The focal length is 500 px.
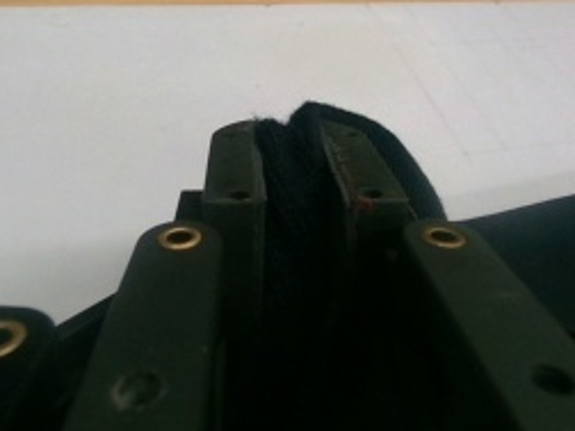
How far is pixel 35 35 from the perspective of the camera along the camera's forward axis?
0.924 ft

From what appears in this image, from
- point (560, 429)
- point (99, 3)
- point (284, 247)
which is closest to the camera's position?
point (560, 429)

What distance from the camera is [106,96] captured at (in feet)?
0.867

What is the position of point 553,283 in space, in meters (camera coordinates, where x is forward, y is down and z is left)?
(0.244, 0.032, -0.126)

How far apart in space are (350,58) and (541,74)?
14.5cm

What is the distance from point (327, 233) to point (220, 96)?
0.672 ft

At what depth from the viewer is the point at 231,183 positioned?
0.087 meters

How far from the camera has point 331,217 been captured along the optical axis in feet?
0.307

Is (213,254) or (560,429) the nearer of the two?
(560,429)

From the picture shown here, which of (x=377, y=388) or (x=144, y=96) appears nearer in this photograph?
(x=377, y=388)

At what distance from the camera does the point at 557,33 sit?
39.9 centimetres

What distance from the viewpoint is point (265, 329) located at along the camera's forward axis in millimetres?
88

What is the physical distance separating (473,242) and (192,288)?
42 millimetres

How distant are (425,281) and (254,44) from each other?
277mm

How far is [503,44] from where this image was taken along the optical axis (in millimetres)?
373

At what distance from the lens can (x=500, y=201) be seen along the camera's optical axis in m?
0.279

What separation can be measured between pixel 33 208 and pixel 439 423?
0.678ft

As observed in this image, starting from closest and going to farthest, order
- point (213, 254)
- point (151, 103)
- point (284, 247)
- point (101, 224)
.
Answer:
point (213, 254) < point (284, 247) < point (101, 224) < point (151, 103)

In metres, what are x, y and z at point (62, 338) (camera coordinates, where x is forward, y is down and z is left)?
(0.064, 0.016, 0.030)

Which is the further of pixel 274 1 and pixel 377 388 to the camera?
pixel 274 1

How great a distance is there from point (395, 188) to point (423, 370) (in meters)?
0.032

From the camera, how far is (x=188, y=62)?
29.3 cm

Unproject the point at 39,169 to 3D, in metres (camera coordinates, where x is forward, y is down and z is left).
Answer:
(0.230, -0.022, 0.119)
